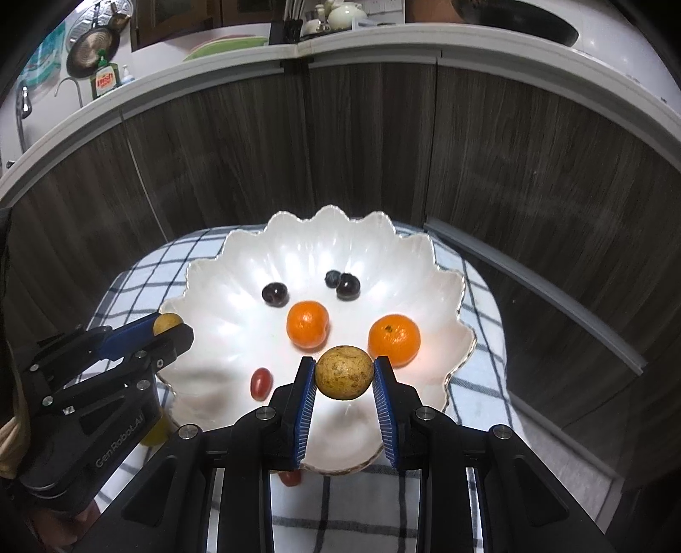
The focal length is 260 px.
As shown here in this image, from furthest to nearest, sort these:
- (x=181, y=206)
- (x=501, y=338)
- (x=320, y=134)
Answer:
(x=320, y=134), (x=181, y=206), (x=501, y=338)

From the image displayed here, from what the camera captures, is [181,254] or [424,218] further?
[424,218]

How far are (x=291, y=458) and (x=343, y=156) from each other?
0.640 metres

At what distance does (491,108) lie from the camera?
0.277 metres

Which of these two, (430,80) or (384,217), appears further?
(430,80)

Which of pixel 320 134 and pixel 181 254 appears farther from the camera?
pixel 320 134

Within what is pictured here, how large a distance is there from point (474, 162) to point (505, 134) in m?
0.081

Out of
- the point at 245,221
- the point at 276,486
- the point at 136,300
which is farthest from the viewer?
the point at 245,221

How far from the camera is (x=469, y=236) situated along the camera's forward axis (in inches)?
17.83

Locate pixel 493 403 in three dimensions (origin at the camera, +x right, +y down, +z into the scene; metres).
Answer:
(0.136, 0.100, 0.195)

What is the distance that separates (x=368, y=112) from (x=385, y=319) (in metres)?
0.456

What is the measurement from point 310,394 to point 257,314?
207 mm

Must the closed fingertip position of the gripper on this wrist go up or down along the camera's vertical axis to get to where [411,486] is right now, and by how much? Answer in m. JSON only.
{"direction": "down", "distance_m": 0.113}

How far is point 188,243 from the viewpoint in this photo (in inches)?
15.78

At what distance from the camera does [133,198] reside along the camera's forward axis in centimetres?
39.9

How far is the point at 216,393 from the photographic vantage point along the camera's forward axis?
0.206m

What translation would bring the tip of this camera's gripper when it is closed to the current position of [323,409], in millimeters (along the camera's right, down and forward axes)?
(-19, 62, 78)

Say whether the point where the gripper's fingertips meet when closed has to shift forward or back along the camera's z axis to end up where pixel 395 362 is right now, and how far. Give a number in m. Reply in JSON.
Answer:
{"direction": "forward", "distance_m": 0.086}

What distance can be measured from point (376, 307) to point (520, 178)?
311 millimetres

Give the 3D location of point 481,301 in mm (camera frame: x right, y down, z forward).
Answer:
(165, 10, 285)

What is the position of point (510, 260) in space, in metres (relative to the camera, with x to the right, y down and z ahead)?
(0.305, -0.059, 0.408)

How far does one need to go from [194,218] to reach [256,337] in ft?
1.464

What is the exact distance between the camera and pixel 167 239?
0.511 meters

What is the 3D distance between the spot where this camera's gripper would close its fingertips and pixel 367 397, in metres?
0.098

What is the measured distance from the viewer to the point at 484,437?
0.212 feet

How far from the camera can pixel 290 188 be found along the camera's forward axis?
69.7cm

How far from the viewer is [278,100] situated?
50.8cm
